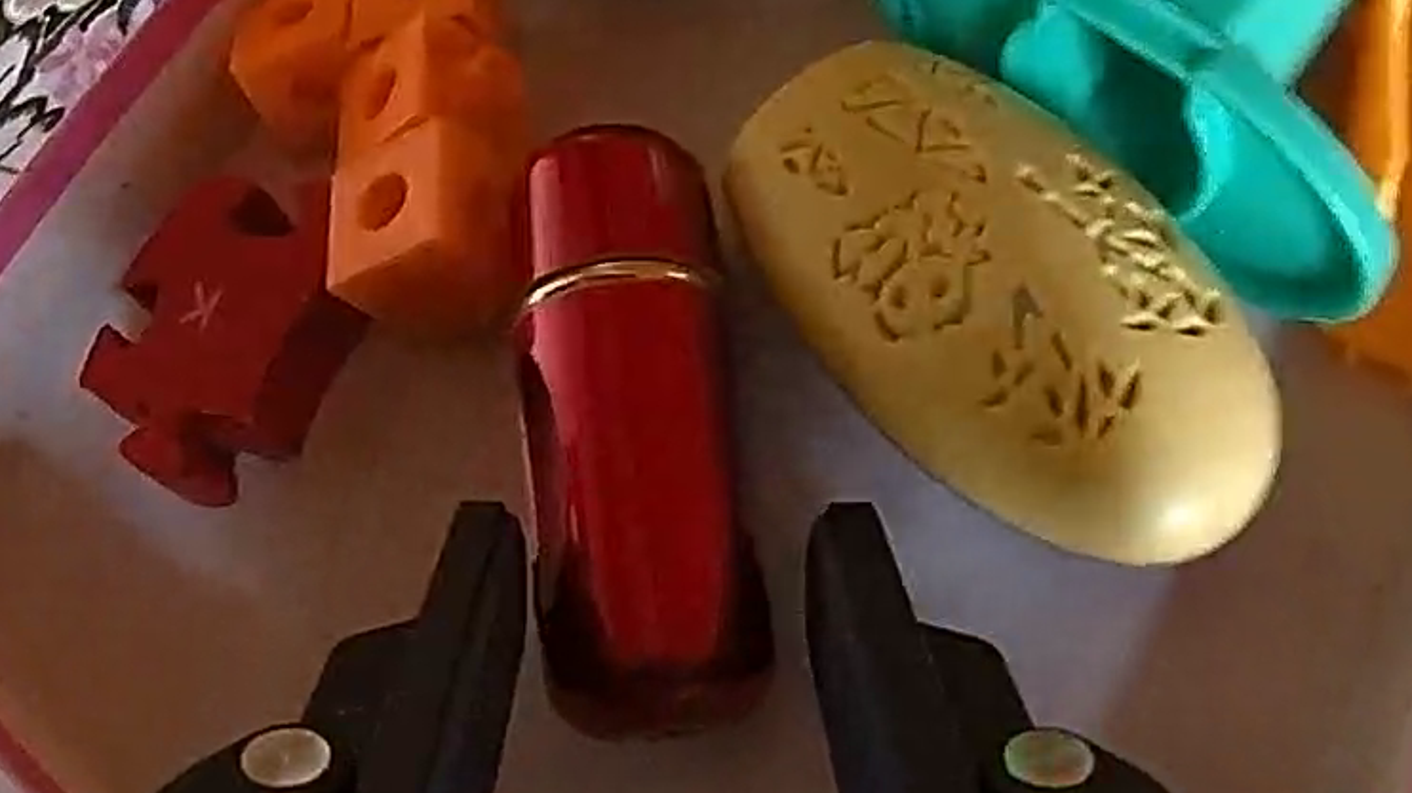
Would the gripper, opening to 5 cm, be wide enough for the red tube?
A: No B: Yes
B
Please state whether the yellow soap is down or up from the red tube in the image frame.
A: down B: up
B
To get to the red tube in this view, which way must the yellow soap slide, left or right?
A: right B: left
B
